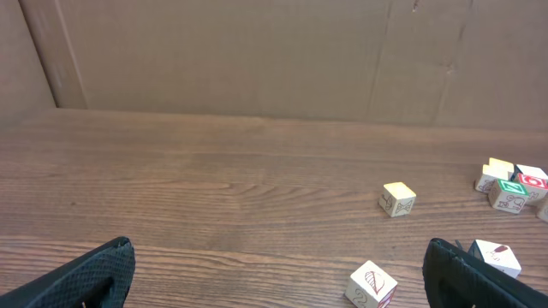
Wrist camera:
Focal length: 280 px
(1) Suppose the green-edged block at pixel (512, 187) gets bumped rightward in the photo. Does that move it toward the centre?
Solution: no
(2) If the green-edged block at pixel (512, 187) were moved farther out on its current side of the gripper, which way would it go in the image, left or right?
Solution: right
